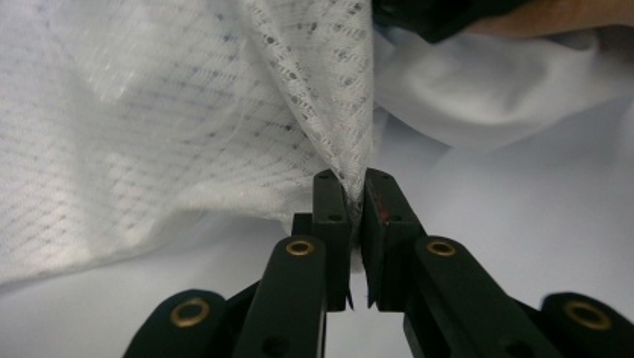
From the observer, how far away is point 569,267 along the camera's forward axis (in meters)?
0.160

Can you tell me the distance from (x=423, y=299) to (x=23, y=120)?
0.611ft

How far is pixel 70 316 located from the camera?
148 mm

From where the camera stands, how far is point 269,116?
0.412 feet

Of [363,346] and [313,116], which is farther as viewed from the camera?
[363,346]

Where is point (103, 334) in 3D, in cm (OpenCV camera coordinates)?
(-9.5, 6.9, 14.5)

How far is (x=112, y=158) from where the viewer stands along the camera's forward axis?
15.1 cm

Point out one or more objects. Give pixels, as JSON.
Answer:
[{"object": "mesh cloth", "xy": [225, 113]}]

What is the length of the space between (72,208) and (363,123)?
14.6 cm

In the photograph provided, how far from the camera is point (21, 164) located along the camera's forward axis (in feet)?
0.502

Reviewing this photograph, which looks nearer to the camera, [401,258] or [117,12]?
[401,258]

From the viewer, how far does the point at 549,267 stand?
0.525 ft

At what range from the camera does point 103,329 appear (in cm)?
14.6

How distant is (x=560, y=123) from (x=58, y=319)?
0.908ft

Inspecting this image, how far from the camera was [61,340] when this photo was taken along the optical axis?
0.474 feet

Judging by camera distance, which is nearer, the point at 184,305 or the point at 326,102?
the point at 184,305

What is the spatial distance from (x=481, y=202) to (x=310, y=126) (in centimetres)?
11.6

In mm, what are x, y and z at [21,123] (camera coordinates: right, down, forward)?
(-136, -26, 152)
